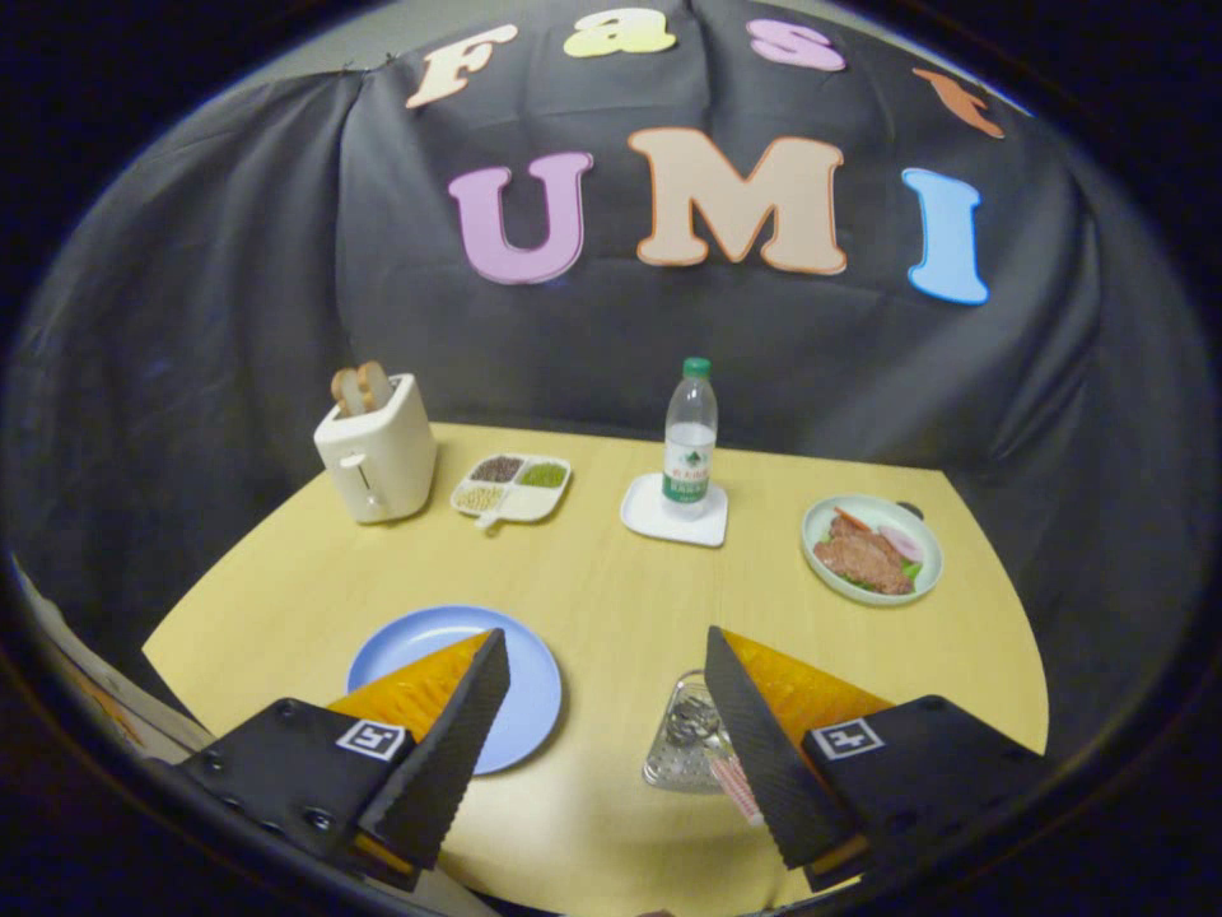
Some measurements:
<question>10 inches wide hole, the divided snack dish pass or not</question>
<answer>yes</answer>
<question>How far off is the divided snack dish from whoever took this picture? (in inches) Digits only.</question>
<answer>23.4</answer>
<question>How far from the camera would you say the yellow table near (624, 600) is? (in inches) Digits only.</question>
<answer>16.8</answer>
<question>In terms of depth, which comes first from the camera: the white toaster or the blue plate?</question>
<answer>blue plate</answer>
